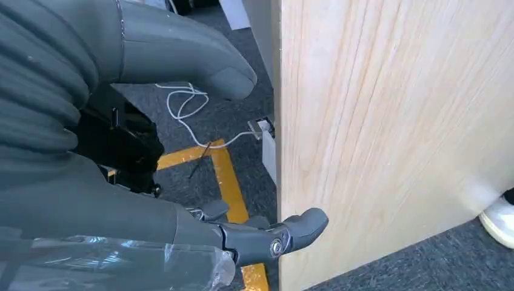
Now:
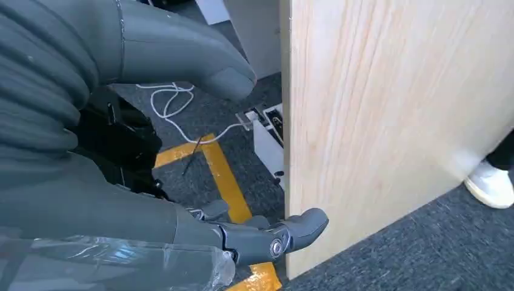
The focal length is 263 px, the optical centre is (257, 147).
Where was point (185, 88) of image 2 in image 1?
[201, 91]
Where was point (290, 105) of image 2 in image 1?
[280, 132]
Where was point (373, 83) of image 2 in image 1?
[374, 115]
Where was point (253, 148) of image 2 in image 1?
[260, 158]
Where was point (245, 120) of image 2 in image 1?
[256, 129]
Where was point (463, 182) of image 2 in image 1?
[478, 217]
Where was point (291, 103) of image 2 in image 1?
[281, 131]
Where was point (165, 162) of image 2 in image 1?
[173, 163]
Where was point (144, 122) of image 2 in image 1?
[148, 127]
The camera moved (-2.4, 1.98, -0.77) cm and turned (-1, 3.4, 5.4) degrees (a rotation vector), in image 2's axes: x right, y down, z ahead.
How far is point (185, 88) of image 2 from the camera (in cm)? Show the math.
In image 1: (201, 91)
Lens distortion: small
Corrected for the turn = (201, 91) rotated by (1, -3.4, -5.4) degrees = (179, 92)
Shift in x = 179 - 185 = -6 px, too small to triangulate
Depth: about 122.3 cm
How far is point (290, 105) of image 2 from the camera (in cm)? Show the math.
In image 1: (280, 132)
Lens distortion: small
Corrected for the turn = (280, 132) rotated by (1, -3.4, -5.4) degrees = (263, 126)
Shift in x = 263 - 290 = -27 px
Pixels from centre = 263 - 257 = 6 px
Depth = (focal length * move right - pixels from centre * move ahead) / shift = (263 * (-2.4) - 6 * (-0.77)) / (-27) = (-631.2 - (-4.62)) / (-27) = -626.58 / (-27) = 23.2 cm
